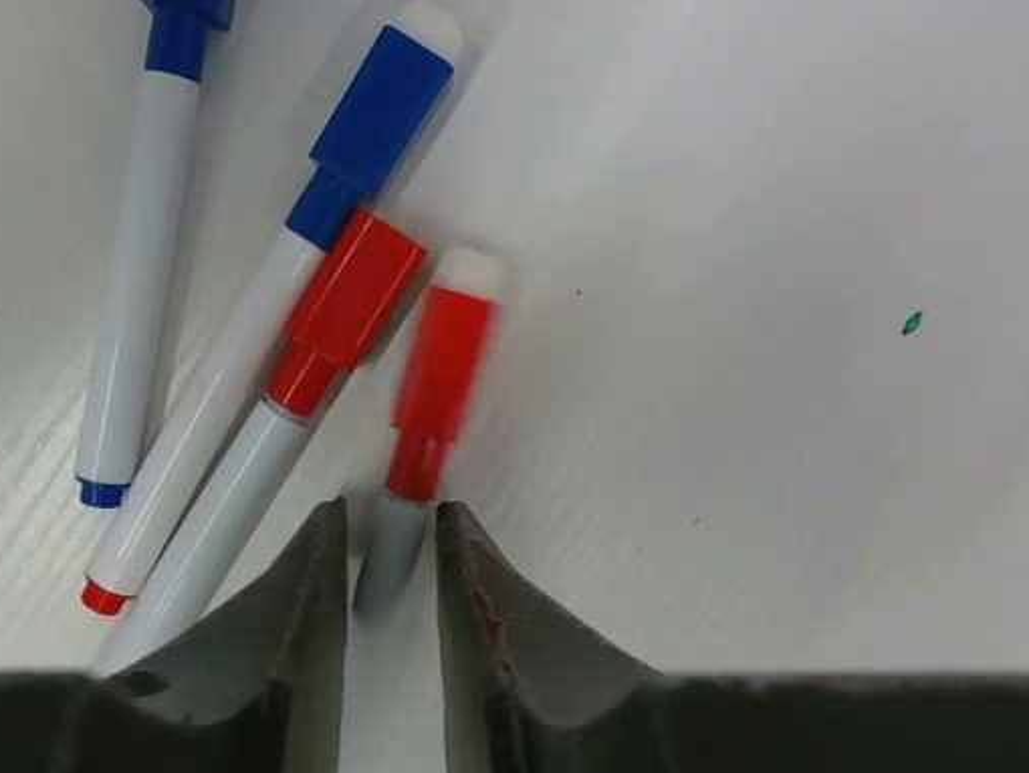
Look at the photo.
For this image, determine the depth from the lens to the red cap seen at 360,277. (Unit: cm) 13.9
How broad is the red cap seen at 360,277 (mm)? 14
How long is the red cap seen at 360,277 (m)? 0.036
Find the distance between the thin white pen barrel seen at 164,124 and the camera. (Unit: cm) 13.9
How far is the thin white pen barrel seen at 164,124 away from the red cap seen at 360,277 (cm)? 4.0
